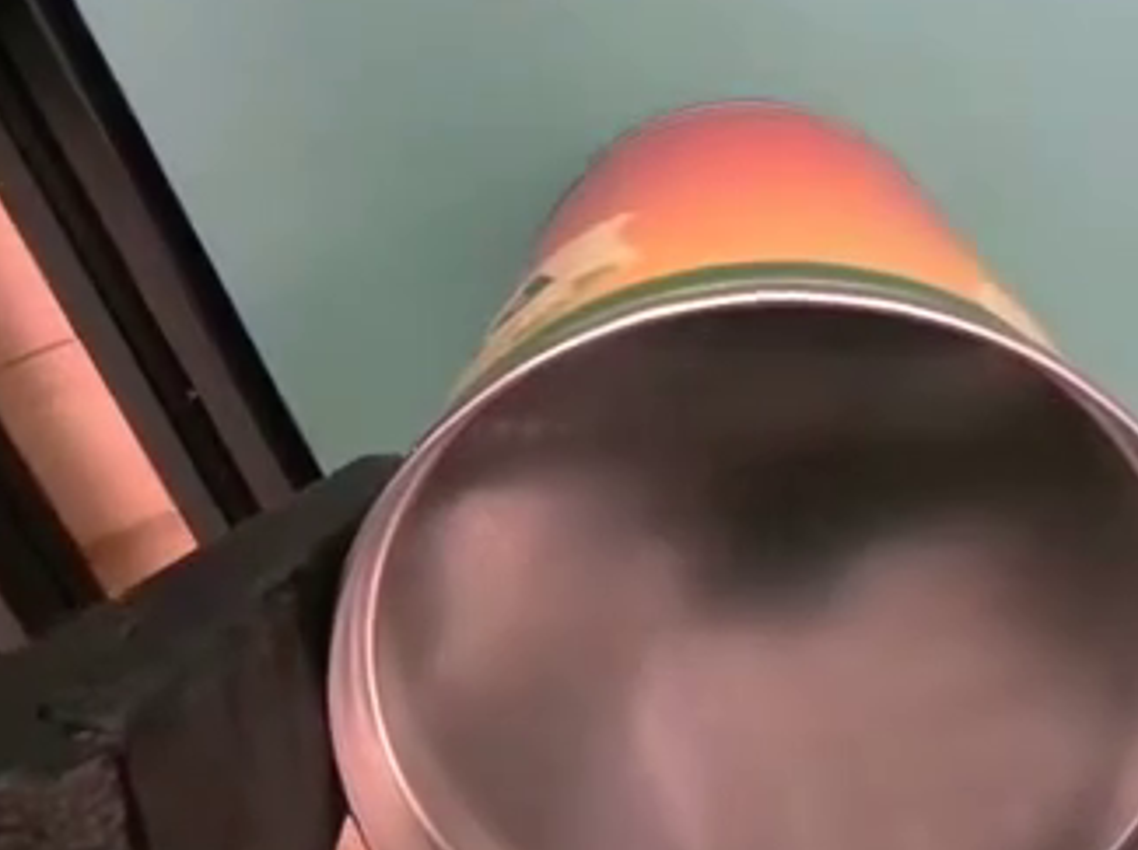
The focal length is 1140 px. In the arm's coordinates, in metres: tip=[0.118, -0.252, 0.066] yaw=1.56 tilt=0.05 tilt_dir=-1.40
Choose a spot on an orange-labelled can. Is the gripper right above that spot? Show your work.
Orange-labelled can: at (786, 582)
Going straight down, the gripper lands at: (755, 506)
Offset right in the image ≈ 0.002 m
Offset up in the image ≈ 0.002 m
Image right, in the arm's axes = (cos(yaw), sin(yaw)) = (cos(1.56), sin(1.56)) = (0.011, 1.000)
Image up, in the arm's axes = (-sin(yaw), cos(yaw)) = (-1.000, 0.011)
Move = offset right · image right + offset up · image up = 0.002 · (0.011, 1.000) + 0.002 · (-1.000, 0.011) = (-0.002, 0.002) m
New position = tip + move = (0.118, -0.252) + (-0.002, 0.002) = (0.116, -0.250) m
Distance to move = √((-0.002)² + 0.002²) = 0.003 m
Lined up (within 0.02 m)? 0.003 < 0.02, so yes
